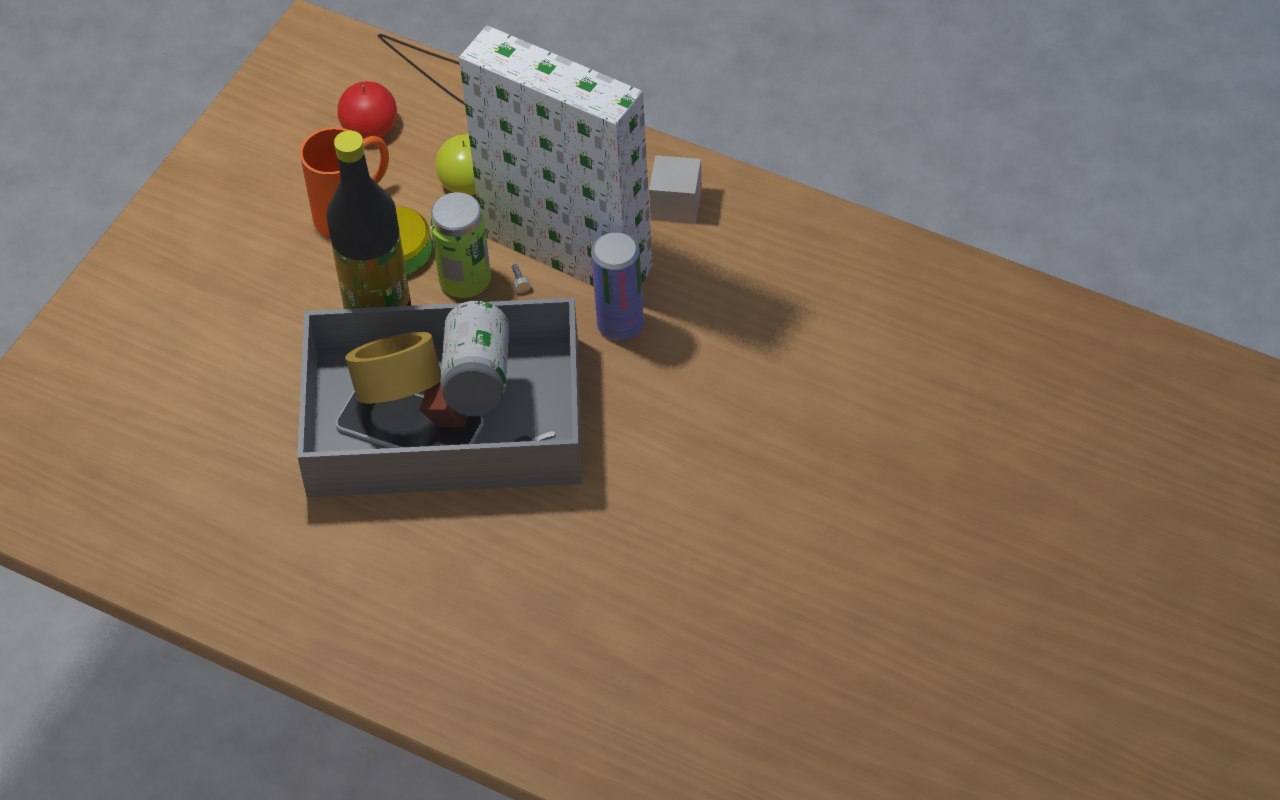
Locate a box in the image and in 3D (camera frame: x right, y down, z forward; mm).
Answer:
(554,153), at (-93, -269, 3146)

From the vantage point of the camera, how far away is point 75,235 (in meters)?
4.537

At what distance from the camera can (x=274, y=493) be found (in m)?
3.141

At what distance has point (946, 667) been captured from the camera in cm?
297.6

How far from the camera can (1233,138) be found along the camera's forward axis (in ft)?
14.984

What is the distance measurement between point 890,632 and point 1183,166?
1752 millimetres

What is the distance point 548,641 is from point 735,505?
26.0 cm

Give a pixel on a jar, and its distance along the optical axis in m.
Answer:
[460, 245], 3.214 m

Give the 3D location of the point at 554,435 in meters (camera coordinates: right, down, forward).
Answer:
(-0.094, 0.039, 3.169)

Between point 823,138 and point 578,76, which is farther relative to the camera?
point 823,138

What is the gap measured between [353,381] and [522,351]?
0.684 feet

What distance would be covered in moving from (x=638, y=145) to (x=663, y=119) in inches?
60.09

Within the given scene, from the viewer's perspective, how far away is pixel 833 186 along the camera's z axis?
14.891ft

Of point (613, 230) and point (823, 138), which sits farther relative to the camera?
point (823, 138)

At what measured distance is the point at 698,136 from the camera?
4613 mm

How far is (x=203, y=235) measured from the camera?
3367mm

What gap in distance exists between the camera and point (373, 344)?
3.185m

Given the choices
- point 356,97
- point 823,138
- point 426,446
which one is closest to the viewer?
point 426,446

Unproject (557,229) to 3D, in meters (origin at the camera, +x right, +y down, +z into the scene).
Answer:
(-0.093, -0.192, 3.253)
